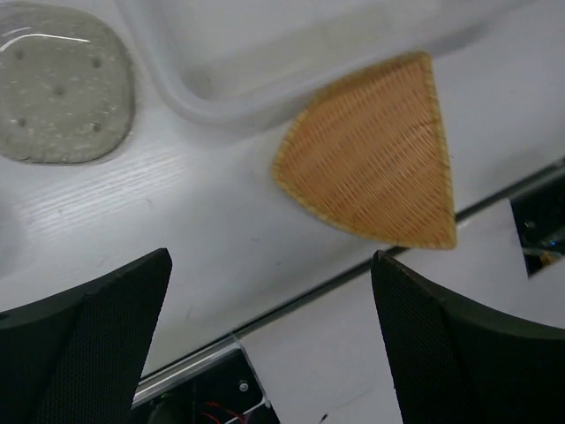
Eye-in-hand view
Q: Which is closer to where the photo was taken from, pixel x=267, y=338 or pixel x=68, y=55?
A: Pixel x=68, y=55
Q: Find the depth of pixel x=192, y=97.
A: Around 34.0 centimetres
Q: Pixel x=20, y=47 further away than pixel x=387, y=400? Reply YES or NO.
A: NO
